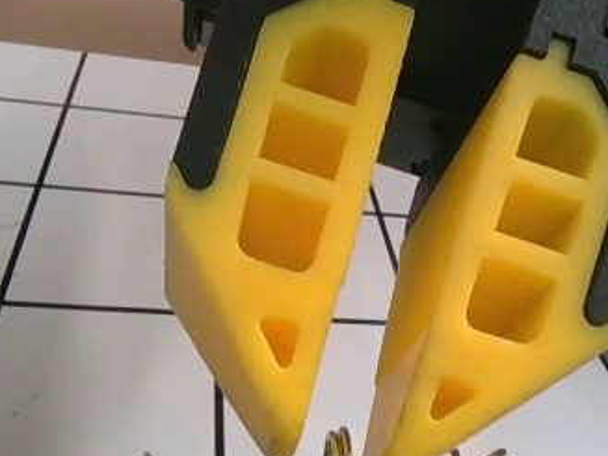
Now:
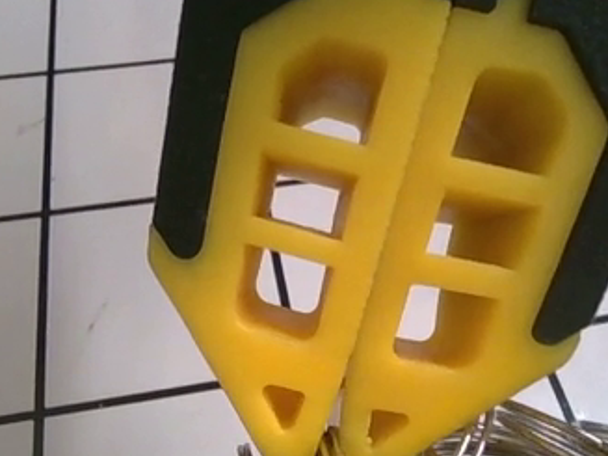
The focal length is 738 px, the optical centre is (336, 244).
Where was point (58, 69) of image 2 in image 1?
[46, 184]
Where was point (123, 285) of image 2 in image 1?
[58, 381]
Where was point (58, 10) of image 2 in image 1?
[60, 138]
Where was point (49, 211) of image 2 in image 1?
[2, 301]
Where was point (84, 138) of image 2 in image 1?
[55, 245]
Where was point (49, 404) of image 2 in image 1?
out of view
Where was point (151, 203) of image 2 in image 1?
[105, 312]
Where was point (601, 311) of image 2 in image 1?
out of view
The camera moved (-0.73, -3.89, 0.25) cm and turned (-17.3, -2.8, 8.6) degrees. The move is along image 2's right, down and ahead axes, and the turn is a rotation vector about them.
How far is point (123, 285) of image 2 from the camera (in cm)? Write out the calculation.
Match in image 1: (58, 381)
Lens distortion: small
Corrected for the turn = (58, 381) rotated by (17.3, 2.8, -8.6) degrees = (109, 193)
Disparity in y = 193 - 285 = -92 px
Pixels from centre = 193 - 244 = -51 px
Depth = (focal length · move down - pixels from centre · move ahead) / disparity = (738 · (-3.89) - (-51) · 0.25) / (-92) = (-2870.82 - (-12.75)) / (-92) = -2858.07 / (-92) = 31.1 cm
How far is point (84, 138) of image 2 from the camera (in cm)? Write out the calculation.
Match in image 1: (55, 245)
Lens distortion: small
Corrected for the turn = (55, 245) rotated by (17.3, 2.8, -8.6) degrees = (72, 59)
Disparity in y = 59 - 138 = -79 px
Pixels from centre = 59 - 244 = -185 px
Depth = (focal length · move down - pixels from centre · move ahead) / disparity = (738 · (-3.89) - (-185) · 0.25) / (-79) = (-2870.82 - (-46.25)) / (-79) = -2824.57 / (-79) = 35.8 cm
